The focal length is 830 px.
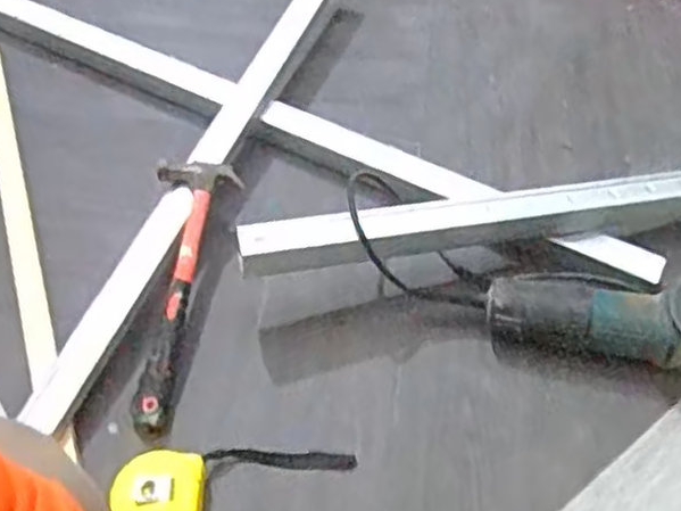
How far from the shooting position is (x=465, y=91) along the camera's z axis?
1.047 m

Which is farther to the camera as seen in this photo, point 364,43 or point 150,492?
point 364,43

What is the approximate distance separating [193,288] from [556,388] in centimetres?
37.4

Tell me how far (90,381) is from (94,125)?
0.366 meters

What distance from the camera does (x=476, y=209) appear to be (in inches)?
33.07

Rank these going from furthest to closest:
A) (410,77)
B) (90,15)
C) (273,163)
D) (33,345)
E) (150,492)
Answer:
(90,15) > (410,77) > (273,163) > (33,345) > (150,492)

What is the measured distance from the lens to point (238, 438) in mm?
786

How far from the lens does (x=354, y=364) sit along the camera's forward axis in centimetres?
82.8

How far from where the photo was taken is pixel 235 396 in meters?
0.808

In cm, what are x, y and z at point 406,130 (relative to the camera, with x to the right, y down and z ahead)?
(8.4, -15.9, 104.2)

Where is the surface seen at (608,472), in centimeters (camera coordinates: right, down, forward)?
(24.9, 20.1, 76.6)

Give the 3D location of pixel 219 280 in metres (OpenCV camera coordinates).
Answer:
(-0.122, 0.025, 0.855)

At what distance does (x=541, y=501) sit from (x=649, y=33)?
68.9cm

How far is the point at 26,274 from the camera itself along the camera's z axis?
879 millimetres

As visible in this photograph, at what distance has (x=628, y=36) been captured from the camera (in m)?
1.098

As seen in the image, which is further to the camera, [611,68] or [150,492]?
[611,68]

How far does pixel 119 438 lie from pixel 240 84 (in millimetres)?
446

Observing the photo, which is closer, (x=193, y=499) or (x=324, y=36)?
(x=193, y=499)

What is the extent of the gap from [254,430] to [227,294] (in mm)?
141

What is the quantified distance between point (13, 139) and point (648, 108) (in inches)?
31.05

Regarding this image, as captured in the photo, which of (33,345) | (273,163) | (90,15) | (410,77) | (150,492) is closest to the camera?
(150,492)

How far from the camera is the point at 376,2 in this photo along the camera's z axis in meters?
1.183

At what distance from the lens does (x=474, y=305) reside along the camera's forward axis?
2.740ft
